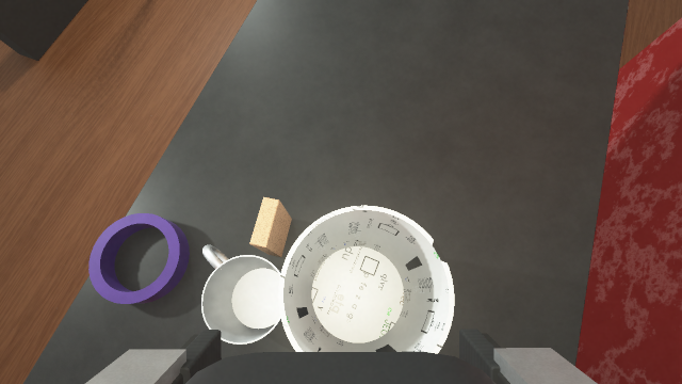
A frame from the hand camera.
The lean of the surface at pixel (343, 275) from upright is 90°.
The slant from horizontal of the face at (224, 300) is 82°.
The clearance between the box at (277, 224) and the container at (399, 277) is 3.7cm.
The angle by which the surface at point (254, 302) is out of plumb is 90°.
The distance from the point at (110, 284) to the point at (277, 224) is 20.3cm.
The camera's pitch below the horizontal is 72°.
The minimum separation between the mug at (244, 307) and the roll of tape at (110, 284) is 3.7cm.
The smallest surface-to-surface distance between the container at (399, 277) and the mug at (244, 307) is 1.0cm.
